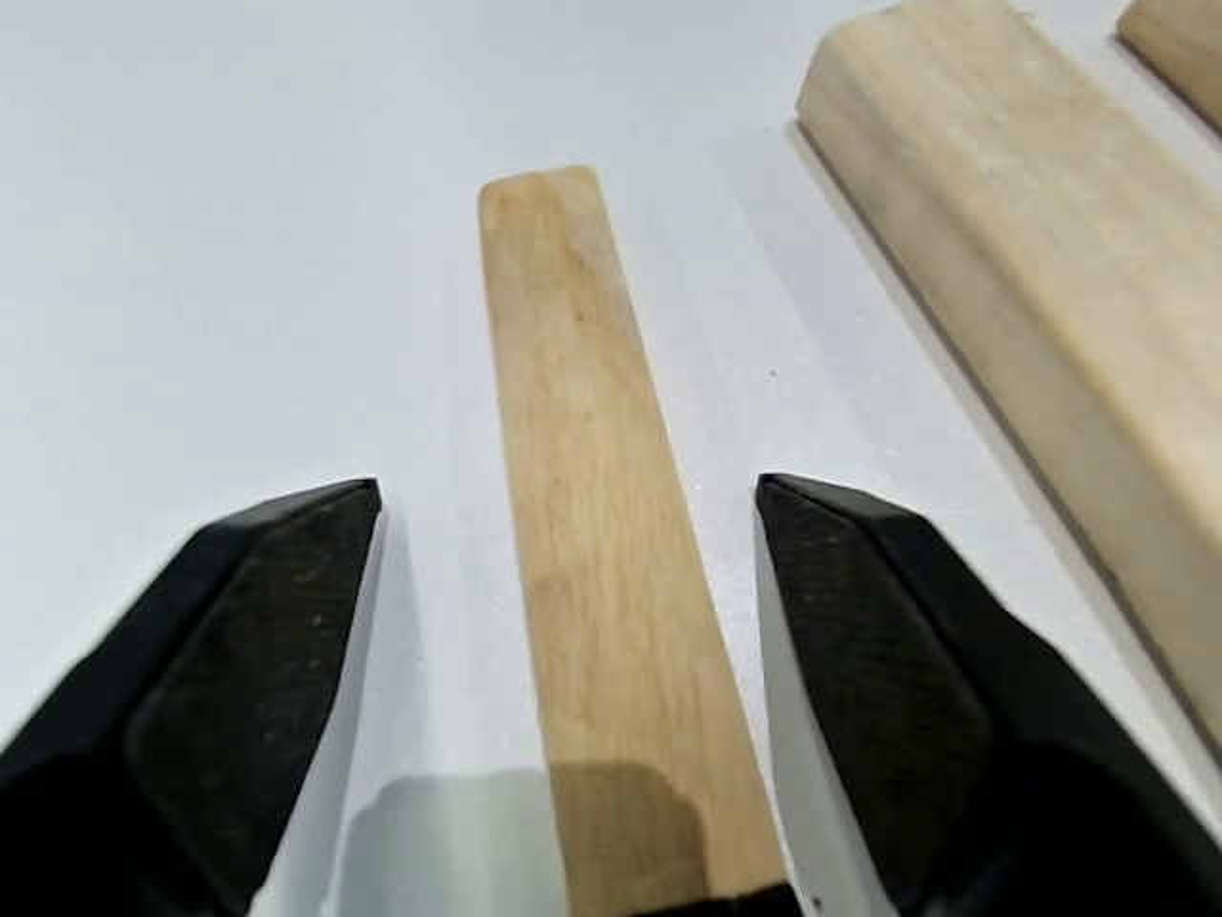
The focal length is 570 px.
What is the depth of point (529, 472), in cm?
9.8
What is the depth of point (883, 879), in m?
0.063
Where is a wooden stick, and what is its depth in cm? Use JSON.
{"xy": [1173, 37], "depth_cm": 13.3}
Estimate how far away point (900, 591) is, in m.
0.061
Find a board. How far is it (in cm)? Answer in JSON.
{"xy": [663, 812], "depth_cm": 7.5}
